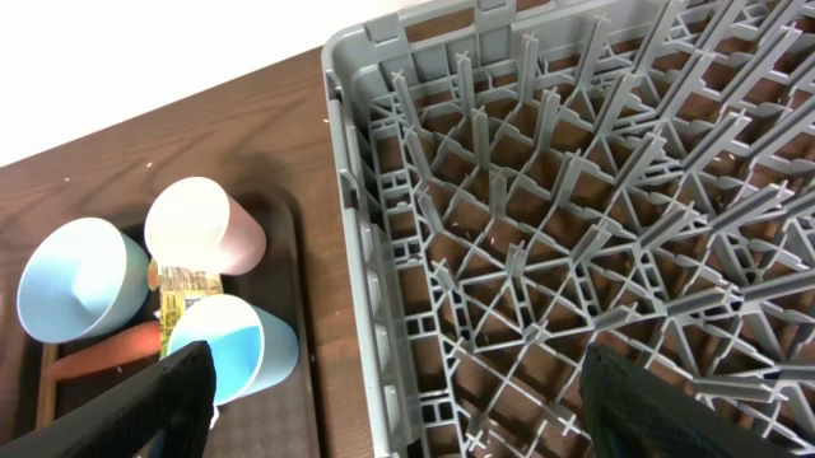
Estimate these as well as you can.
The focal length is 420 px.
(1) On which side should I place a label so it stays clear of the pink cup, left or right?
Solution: right
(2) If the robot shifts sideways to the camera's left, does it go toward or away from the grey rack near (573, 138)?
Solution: away from
